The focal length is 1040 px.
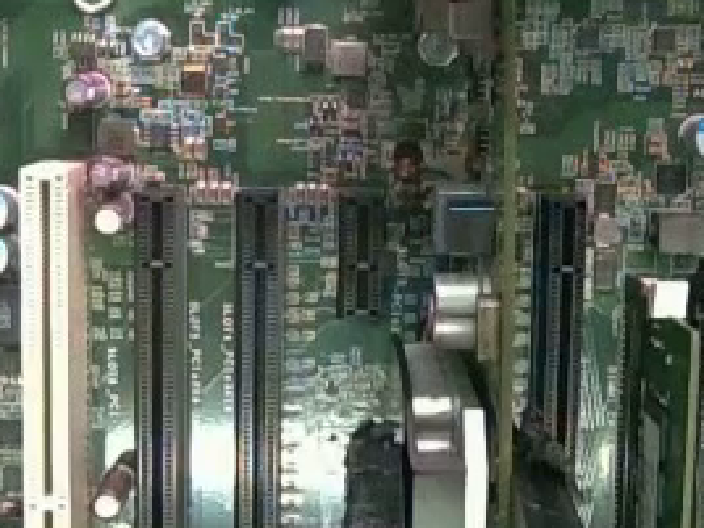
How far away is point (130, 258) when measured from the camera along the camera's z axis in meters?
0.216

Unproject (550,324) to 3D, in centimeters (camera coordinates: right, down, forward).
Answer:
(4.1, 1.2, 21.5)

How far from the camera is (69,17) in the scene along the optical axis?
20.8 cm

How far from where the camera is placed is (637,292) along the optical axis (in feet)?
0.691

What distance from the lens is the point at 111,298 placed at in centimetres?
21.8

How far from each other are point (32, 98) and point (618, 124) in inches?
4.73

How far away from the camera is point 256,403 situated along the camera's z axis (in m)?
0.222

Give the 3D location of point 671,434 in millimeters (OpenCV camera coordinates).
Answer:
(61, 33, 200)

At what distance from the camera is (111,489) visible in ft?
0.717

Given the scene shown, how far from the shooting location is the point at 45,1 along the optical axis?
0.207 meters

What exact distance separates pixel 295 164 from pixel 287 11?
31mm

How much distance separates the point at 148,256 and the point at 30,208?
0.025 meters

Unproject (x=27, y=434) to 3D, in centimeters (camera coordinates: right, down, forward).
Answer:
(-6.4, 3.3, 21.2)

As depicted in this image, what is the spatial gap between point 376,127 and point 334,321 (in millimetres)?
42

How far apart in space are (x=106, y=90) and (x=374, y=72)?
0.054 m

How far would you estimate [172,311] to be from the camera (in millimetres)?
217

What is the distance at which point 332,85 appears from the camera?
21.0 centimetres
